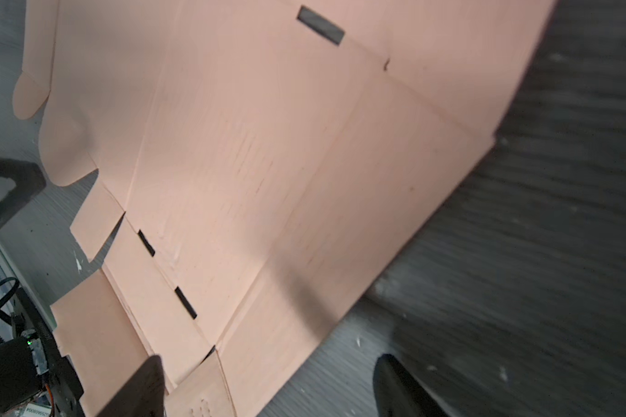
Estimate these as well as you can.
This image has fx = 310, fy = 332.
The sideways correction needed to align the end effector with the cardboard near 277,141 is 4 millimetres right.
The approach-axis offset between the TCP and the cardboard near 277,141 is 53 millimetres.
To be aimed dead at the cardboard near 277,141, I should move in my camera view up.
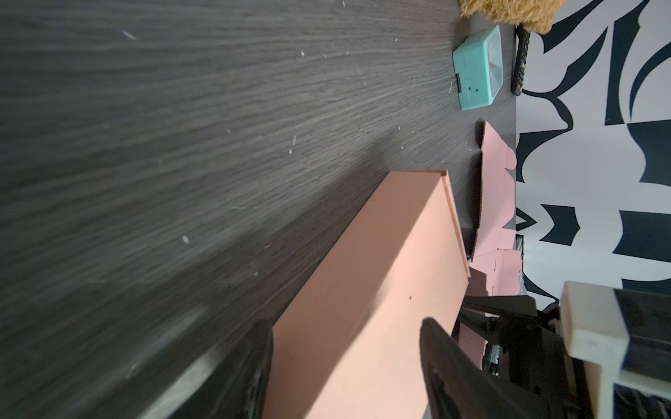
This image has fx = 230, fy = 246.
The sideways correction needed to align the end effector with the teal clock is 132 millimetres right.
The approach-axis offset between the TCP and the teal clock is 199 millimetres.
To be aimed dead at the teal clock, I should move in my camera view up.
